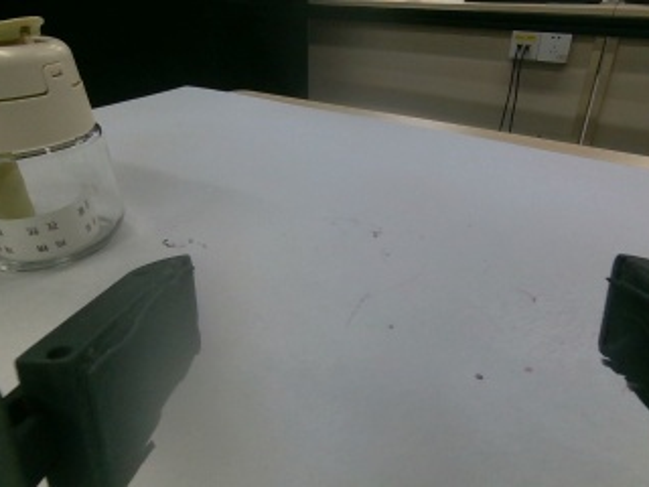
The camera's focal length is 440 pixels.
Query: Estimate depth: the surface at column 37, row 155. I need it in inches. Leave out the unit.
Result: 9.3
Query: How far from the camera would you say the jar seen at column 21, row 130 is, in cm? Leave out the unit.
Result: 22.9
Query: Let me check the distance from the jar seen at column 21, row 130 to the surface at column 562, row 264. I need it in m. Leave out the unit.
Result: 0.295
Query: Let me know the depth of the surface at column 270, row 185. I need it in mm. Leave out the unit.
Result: 354
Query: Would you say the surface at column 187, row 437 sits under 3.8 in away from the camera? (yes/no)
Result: no
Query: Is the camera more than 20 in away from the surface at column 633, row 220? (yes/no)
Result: no
